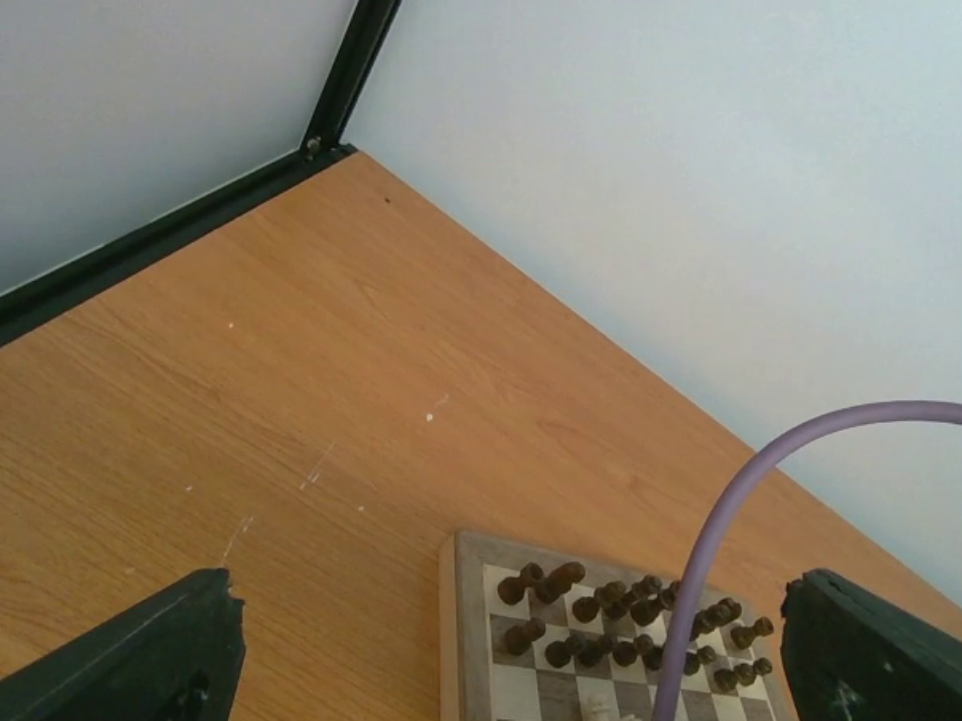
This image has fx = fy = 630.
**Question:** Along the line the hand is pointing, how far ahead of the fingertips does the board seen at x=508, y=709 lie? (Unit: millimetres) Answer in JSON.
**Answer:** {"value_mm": 170}

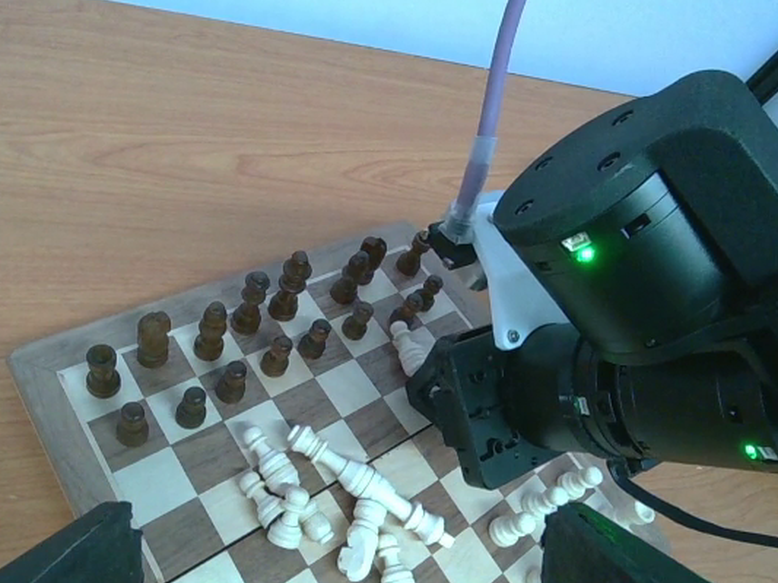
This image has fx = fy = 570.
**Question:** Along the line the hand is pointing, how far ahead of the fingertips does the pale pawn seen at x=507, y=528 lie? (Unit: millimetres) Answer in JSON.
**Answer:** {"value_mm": 169}

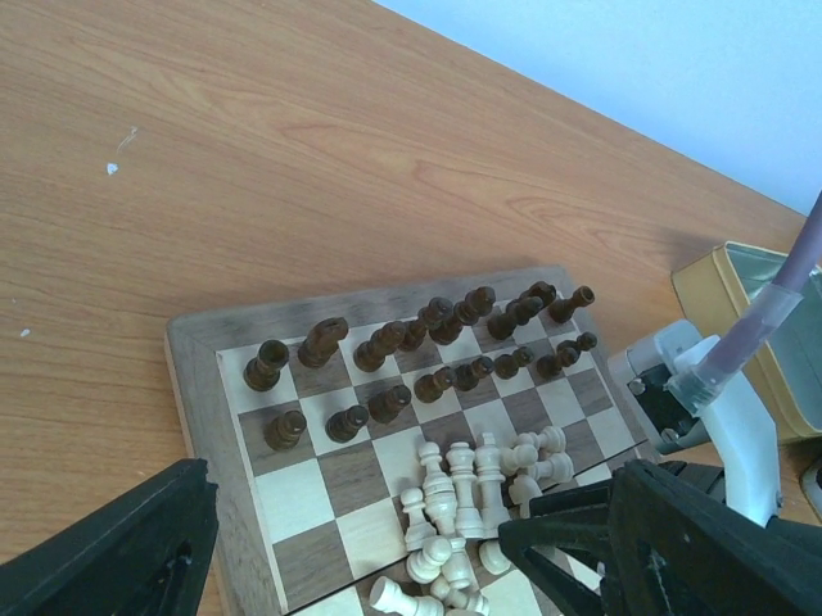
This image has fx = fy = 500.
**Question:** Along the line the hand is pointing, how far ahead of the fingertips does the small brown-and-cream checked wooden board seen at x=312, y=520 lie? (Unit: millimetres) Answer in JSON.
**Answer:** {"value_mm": 96}

